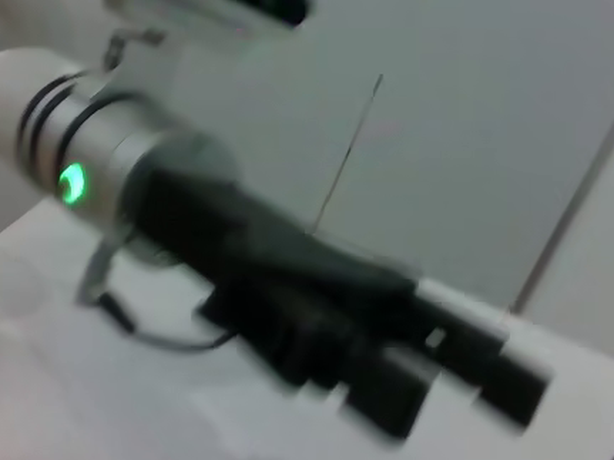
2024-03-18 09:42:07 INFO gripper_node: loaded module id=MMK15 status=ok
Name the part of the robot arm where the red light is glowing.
The glowing light is green, not red, and it is on the side of the pale arm near the black gripper.
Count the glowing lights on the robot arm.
One
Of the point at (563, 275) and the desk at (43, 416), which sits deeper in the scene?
Looks like the point at (563, 275).
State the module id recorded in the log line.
The module id in the log line is MMK15.
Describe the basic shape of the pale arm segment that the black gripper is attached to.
Roughly cylindrical
